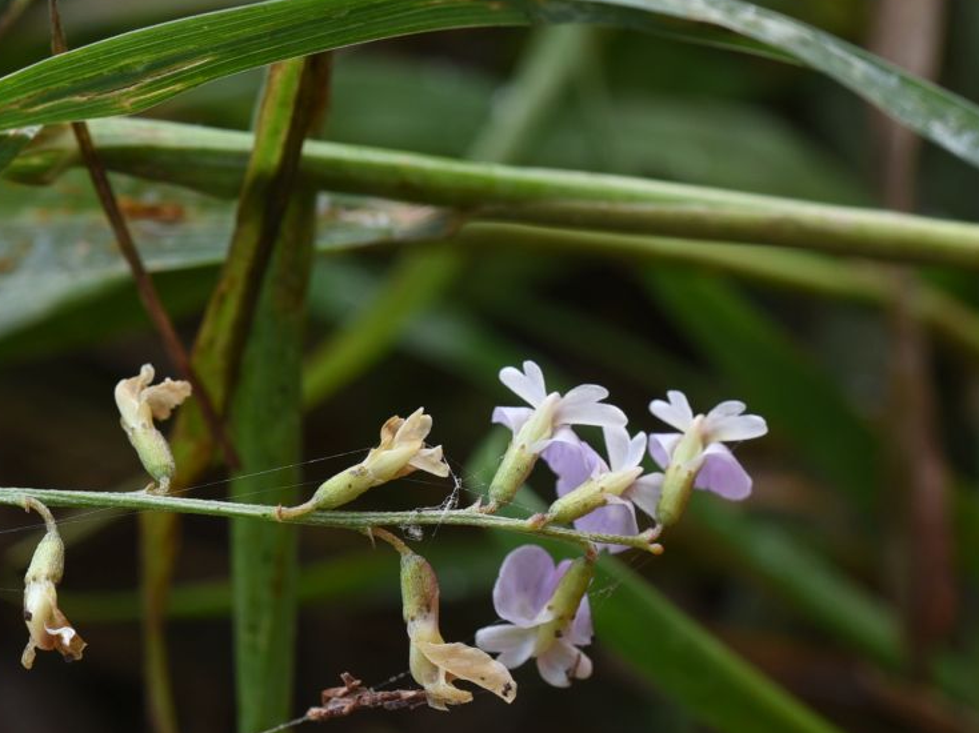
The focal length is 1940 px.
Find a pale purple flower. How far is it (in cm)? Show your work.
Position in the image: (540, 617)
Edges: (518, 548), (560, 687)
Size in the image = √((560 − 518)² + (687 − 548)²) = 145 px
True size ≈ 1.0 cm
Depth = focal length × true size / size in the image = 1940 × 1.0 / 145 = 13.4 cm
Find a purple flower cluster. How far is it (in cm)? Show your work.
Position in the image: (595, 504)
Edges: (491, 653), (671, 393)
Size in the image = √((671 − 491)² + (653 − 393)²) = 316 px
True size ≈ 2.2 cm
Depth = focal length × true size / size in the image = 1940 × 2.2 / 316 = 13.5 cm
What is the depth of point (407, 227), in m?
0.18
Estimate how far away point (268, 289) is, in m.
0.17
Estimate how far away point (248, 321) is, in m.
0.16
